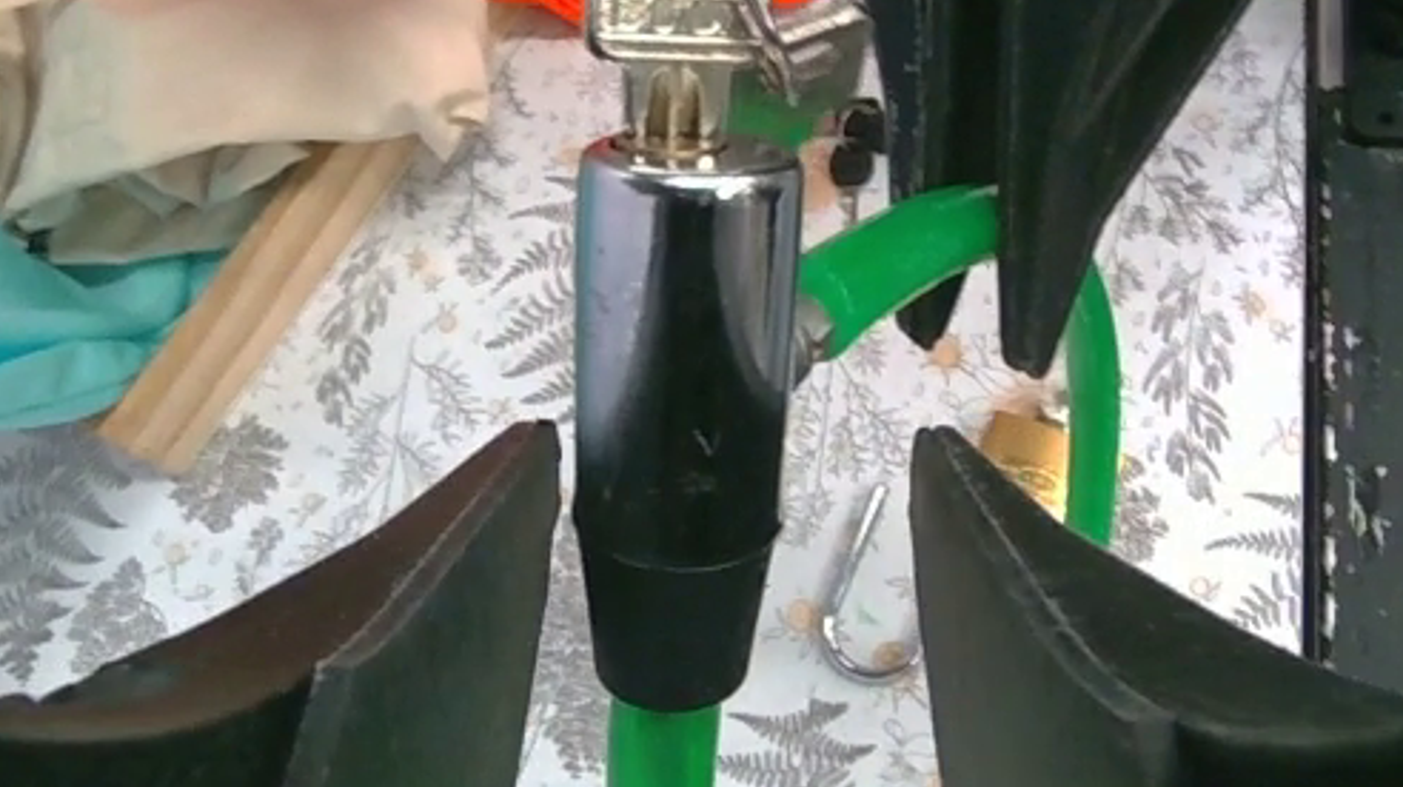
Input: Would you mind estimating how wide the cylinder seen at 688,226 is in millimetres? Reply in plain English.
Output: Just about 20 mm.
